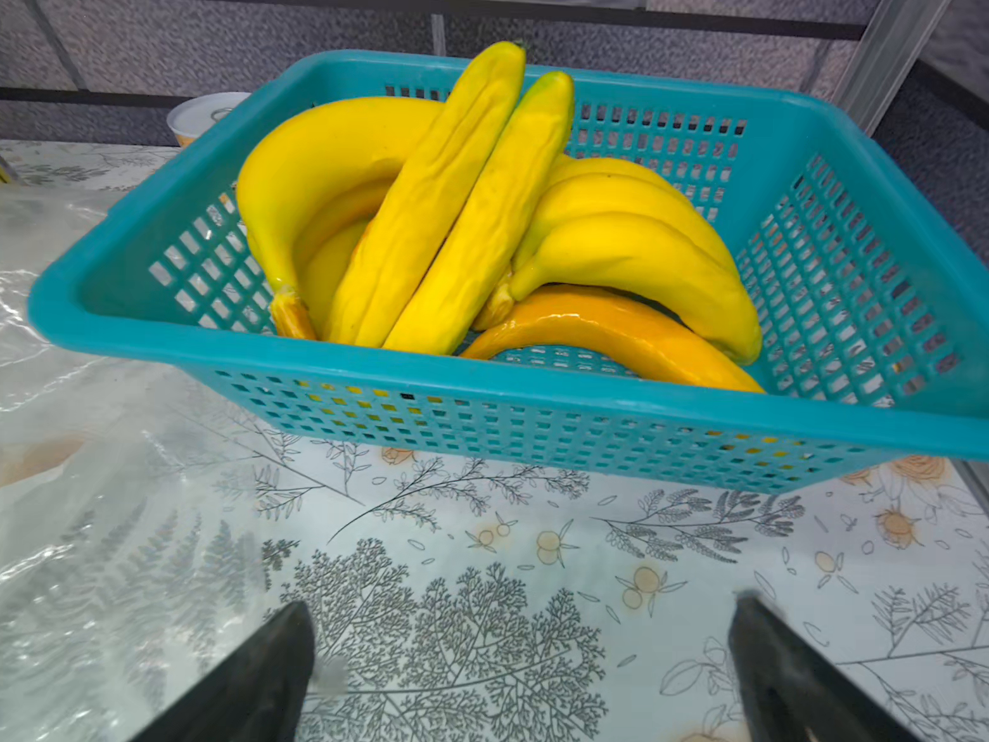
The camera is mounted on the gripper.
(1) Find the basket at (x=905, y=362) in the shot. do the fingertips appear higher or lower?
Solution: lower
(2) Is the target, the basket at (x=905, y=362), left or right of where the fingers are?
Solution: right
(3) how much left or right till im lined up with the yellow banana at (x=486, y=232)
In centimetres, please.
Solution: left by 1.6
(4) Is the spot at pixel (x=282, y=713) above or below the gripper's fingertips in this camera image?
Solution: below
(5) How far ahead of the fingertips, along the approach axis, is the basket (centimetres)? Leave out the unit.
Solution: 11.4
